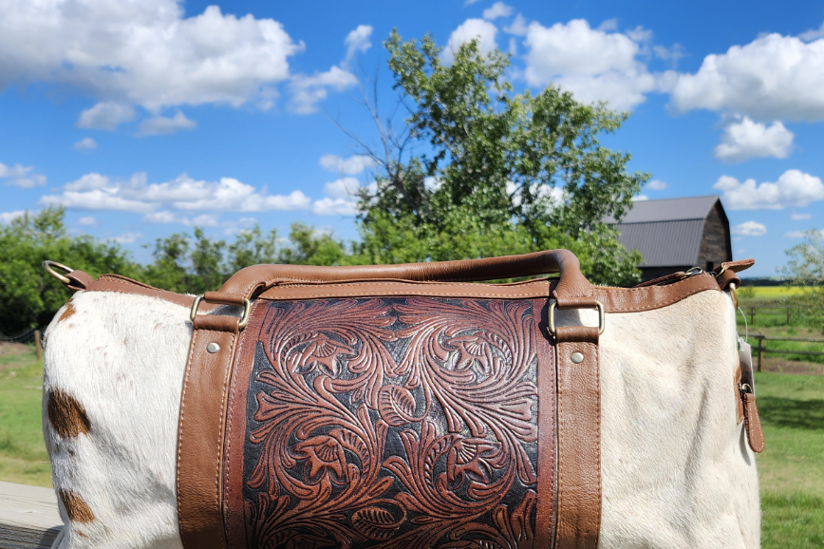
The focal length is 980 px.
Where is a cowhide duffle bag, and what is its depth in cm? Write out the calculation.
Location: (402, 432)
Opposite edges: (44, 432), (761, 438)
Size in the image = √((761 − 44)² + (438 − 432)²) = 717 px
Real size ≈ 46.2 cm
Depth = focal length × real size ÷ size in the image = 980 × 46.2 ÷ 717 = 63.1 cm
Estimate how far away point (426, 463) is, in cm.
60.7
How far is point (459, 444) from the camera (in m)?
0.607
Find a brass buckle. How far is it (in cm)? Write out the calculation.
Location: (240, 319)
Opposite edges: (190, 307), (251, 312)
Size in the image = √((251 − 190)² + (312 − 307)²) = 61 px
Real size ≈ 4.1 cm
Depth = focal length × real size ÷ size in the image = 980 × 4.1 ÷ 61 = 65.9 cm
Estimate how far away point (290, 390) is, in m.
0.631
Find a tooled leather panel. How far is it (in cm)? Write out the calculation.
Location: (393, 445)
Opposite edges: (231, 477), (552, 420)
Size in the image = √((552 − 231)² + (477 − 420)²) = 326 px
Real size ≈ 20.8 cm
Depth = focal length × real size ÷ size in the image = 980 × 20.8 ÷ 326 = 62.5 cm
